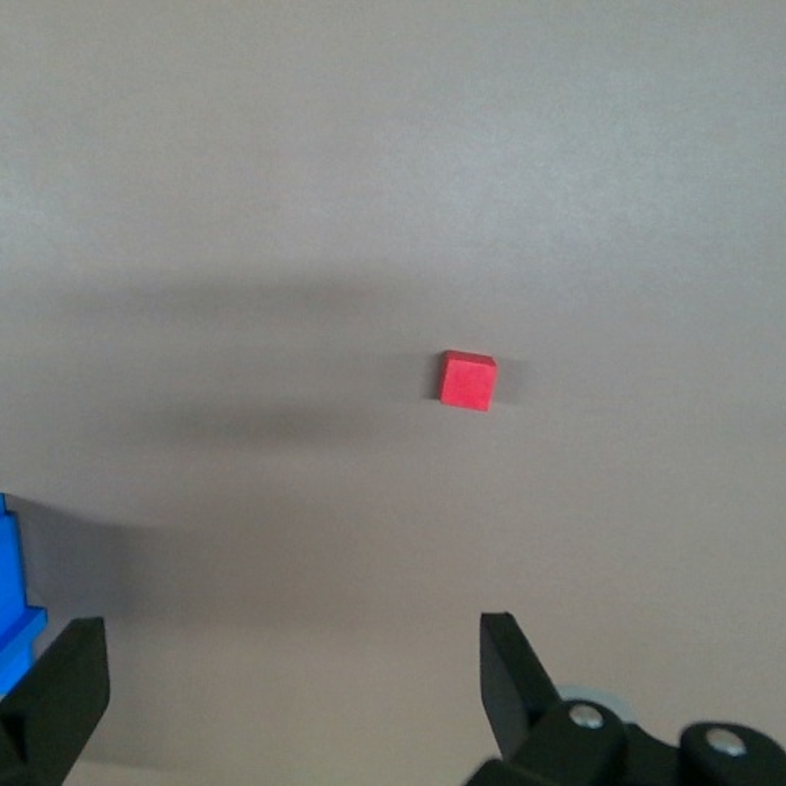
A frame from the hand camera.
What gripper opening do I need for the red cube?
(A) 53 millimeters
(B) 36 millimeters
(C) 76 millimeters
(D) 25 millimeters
B
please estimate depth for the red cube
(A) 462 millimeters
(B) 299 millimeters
A
